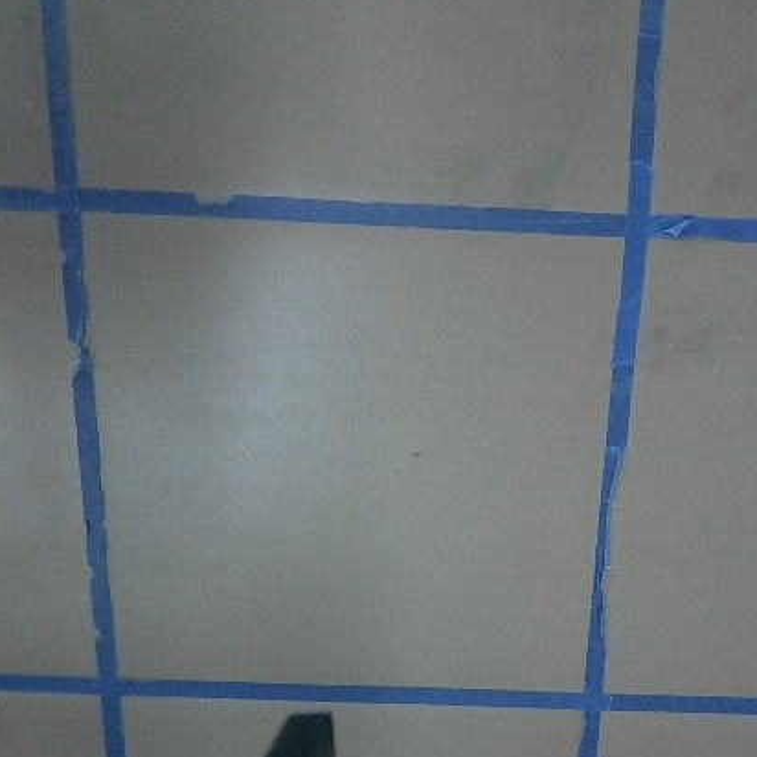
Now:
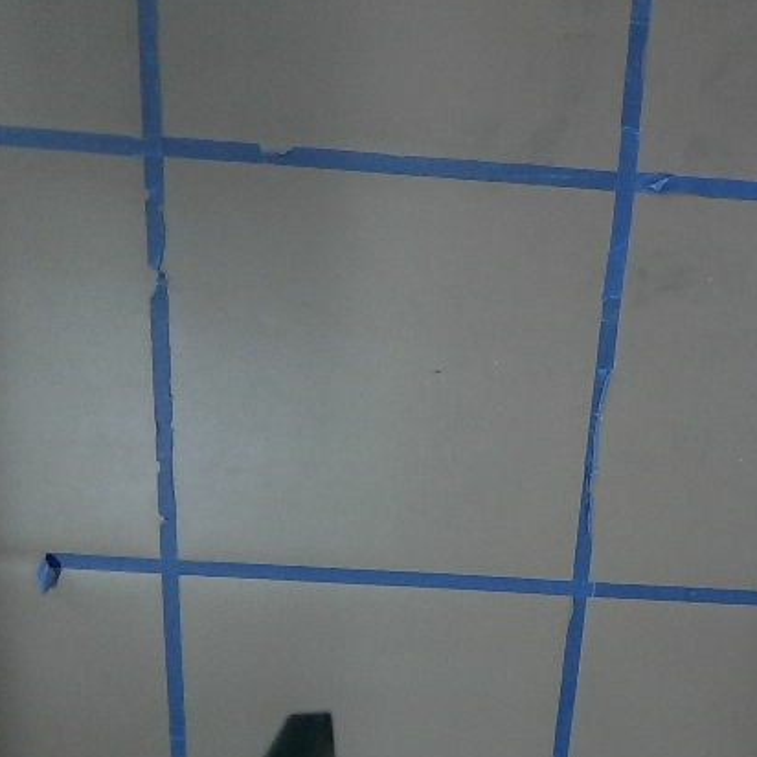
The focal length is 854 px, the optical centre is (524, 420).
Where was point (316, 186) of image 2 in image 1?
[265, 241]
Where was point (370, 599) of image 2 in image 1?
[346, 719]
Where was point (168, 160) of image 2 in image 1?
[86, 216]
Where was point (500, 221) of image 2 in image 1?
[487, 276]
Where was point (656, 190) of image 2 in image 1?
[674, 234]
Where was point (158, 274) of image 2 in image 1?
[81, 350]
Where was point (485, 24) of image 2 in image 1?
[463, 42]
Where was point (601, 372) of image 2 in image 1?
[613, 450]
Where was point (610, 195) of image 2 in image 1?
[619, 242]
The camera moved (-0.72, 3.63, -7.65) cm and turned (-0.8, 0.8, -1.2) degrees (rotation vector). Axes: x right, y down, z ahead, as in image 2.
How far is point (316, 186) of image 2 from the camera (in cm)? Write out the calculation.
Match in image 1: (265, 241)
Lens distortion: small
With the camera's turn undone = (265, 241) rotated by (0.8, -0.8, 1.2) degrees = (255, 222)
Shift in x = 255 - 316 = -61 px
Pixels from centre = 255 - 524 = -269 px
Depth = (focal length × move right - pixels from centre × move ahead) / shift = (854 × (-0.72) - (-269) × (-7.65)) / (-61) = (-614.88 - 2057.85) / (-61) = -2672.73 / (-61) = 43.8 cm
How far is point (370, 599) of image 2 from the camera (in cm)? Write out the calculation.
Match in image 1: (346, 719)
Lens distortion: small
With the camera's turn undone = (346, 719) rotated by (0.8, -0.8, 1.2) degrees = (328, 703)
Shift in y = 703 - 599 = 104 px
Pixels from centre = 703 - 420 = 283 px
Depth = (focal length × move down - pixels from centre × move ahead) / shift = (854 × 3.63 - 283 × (-7.65)) / 104 = (3100.02 - (-2164.95)) / 104 = 5264.97 / 104 = 50.6 cm
